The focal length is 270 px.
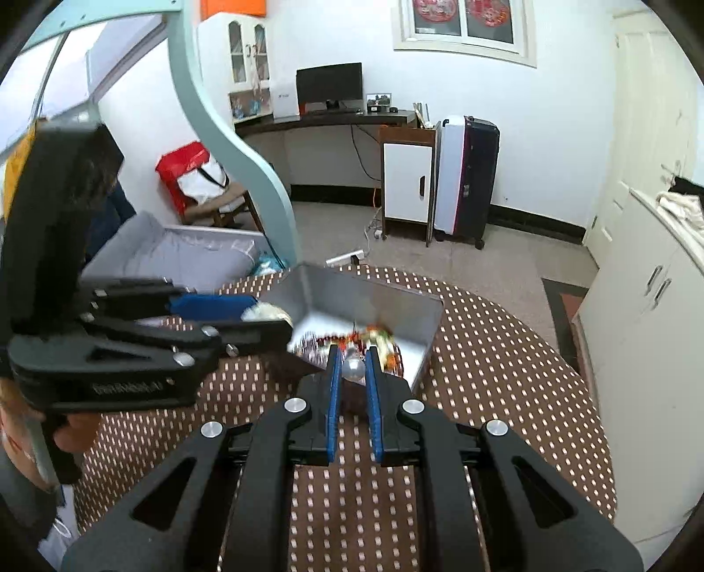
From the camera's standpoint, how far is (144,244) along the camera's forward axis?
850 mm

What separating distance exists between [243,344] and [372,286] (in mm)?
135

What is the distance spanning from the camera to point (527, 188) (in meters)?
1.639

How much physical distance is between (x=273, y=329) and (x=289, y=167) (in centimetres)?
240.4

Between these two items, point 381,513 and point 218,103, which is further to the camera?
point 218,103

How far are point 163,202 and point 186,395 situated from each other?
5.850 feet

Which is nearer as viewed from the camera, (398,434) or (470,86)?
(398,434)

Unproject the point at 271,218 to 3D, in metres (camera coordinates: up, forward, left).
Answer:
(0.201, 0.743, 0.231)

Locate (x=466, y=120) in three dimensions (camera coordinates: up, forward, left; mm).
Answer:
(893, 1159, -611)

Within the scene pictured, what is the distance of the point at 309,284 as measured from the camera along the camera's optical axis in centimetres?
27.2

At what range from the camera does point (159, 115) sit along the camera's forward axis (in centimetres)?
109.2

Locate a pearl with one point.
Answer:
[353,369]

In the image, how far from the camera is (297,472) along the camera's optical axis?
168 mm

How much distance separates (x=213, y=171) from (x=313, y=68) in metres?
1.032

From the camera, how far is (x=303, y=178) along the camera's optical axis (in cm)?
225.3

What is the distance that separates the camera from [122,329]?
0.079m

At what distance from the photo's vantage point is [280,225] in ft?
2.463

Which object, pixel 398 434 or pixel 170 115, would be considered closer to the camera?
pixel 398 434
